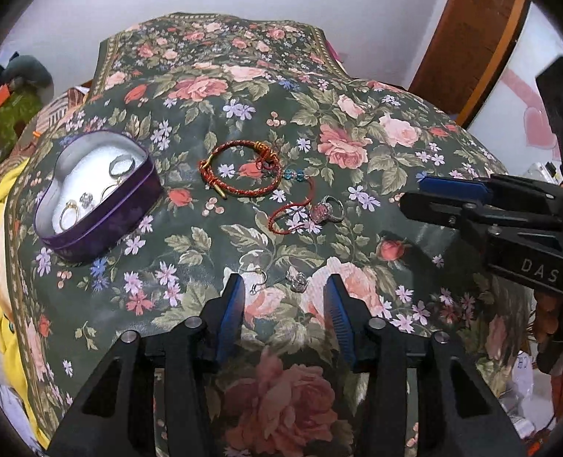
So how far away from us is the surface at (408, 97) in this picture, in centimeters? Somewhere near 23.2 cm.
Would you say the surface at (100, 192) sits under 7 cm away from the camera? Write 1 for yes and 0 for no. 0
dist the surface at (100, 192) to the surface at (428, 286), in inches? Roughly 9.0 in in a straight line.
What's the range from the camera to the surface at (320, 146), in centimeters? The camera is 19.7 cm from the surface at (320, 146).
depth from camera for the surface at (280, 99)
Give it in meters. 0.196 m.
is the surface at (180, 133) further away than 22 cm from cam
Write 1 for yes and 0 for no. 0
